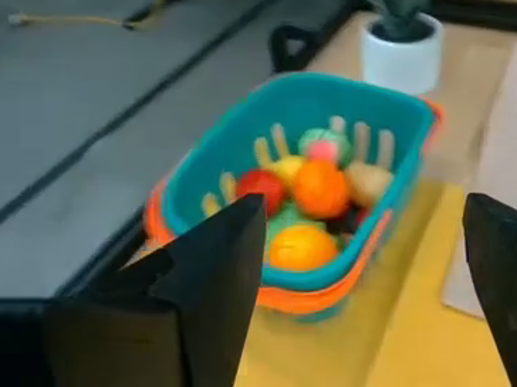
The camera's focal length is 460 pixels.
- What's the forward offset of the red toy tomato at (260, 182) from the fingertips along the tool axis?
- 26 cm.
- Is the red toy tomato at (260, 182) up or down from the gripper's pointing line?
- Shift down.
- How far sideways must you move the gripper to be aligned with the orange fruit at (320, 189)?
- It comes to 1 cm to the left.
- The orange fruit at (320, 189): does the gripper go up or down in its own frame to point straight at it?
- Go down.
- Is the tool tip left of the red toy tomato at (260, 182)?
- nope
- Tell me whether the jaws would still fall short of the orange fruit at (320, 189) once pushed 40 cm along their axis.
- nope
